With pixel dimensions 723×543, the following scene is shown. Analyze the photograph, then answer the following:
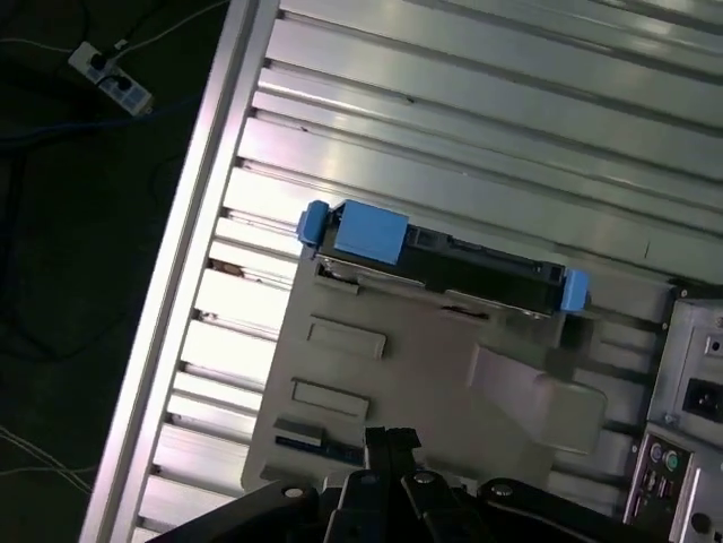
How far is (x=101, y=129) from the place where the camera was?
1167mm

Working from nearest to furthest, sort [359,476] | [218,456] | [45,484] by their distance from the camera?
1. [359,476]
2. [218,456]
3. [45,484]

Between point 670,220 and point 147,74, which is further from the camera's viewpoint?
point 147,74

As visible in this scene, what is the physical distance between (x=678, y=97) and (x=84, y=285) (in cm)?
127.3

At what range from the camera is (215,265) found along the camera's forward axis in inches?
13.42

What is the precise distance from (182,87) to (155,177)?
0.248m

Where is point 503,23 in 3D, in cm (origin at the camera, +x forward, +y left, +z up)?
(34.5, -11.2, 19.7)

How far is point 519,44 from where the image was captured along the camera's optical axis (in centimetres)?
34.4

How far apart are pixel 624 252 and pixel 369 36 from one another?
25.6 cm

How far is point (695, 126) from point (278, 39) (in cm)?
32.9

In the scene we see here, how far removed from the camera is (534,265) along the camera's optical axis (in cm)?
18.4

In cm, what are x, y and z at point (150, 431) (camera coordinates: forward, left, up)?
(33.1, 15.5, -11.5)

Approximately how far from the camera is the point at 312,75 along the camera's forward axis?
1.135ft

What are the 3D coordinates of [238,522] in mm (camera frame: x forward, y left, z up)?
(97, 26, -54)

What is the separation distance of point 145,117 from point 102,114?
11.2cm

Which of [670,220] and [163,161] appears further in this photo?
[163,161]

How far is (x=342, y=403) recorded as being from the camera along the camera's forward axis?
12.48 inches

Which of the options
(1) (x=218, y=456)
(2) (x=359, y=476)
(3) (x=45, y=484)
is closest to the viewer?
(2) (x=359, y=476)

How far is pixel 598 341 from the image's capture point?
0.293 m

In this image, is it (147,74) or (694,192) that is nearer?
(694,192)

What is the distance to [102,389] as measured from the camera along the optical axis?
3.793ft

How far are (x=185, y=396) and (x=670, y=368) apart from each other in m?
0.359

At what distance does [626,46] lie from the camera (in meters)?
0.344
